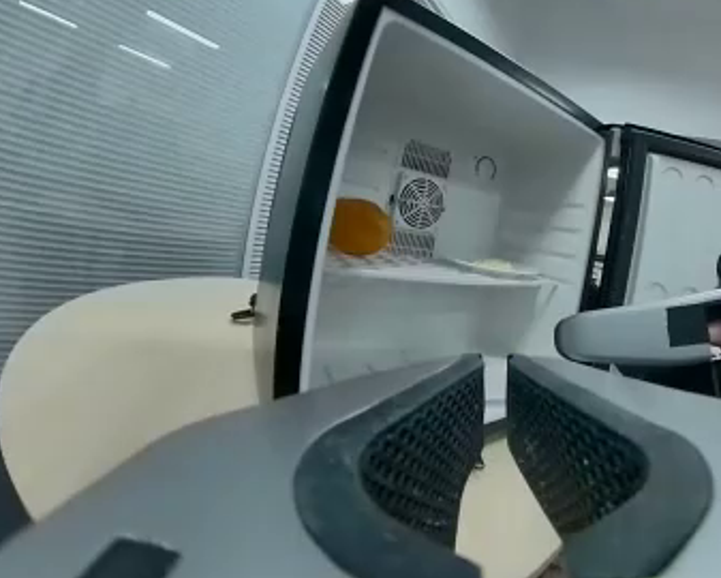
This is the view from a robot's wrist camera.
Q: Please tell me the depth of the spot at [542, 472] as seen from the camera.
A: 90 mm
Q: Work out how far the spot at [242, 394] is from the camera's viewpoint.
A: 484 mm
Q: Is the spot at [356, 52] less than 340 mm out from the lens?
A: Yes
Q: Report the depth value at the spot at [238, 337].
A: 658 mm
Q: depth from camera for the spot at [719, 39]
A: 932 mm
Q: Is the spot at [446, 287] less than 1000 mm from the camera?
A: Yes
